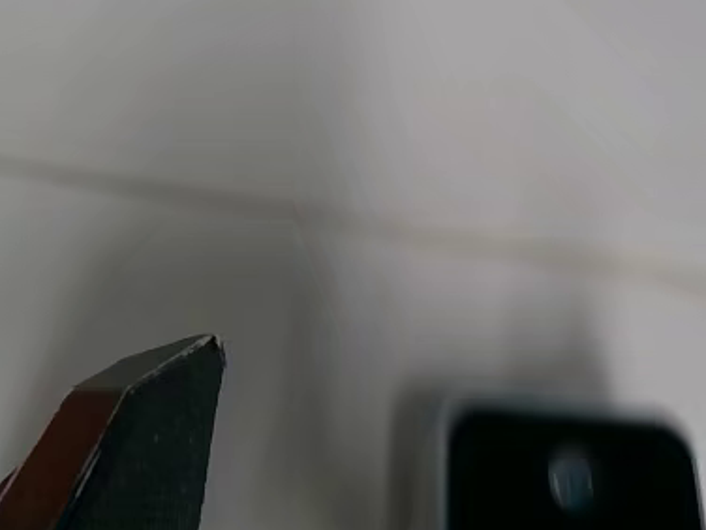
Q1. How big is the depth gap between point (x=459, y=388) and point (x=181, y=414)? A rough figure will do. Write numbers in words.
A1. five centimetres

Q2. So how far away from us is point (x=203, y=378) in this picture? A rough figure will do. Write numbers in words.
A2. nine centimetres

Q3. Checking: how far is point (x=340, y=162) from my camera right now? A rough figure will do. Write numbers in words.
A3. sixteen centimetres

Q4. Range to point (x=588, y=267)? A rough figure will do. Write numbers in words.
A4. sixteen centimetres

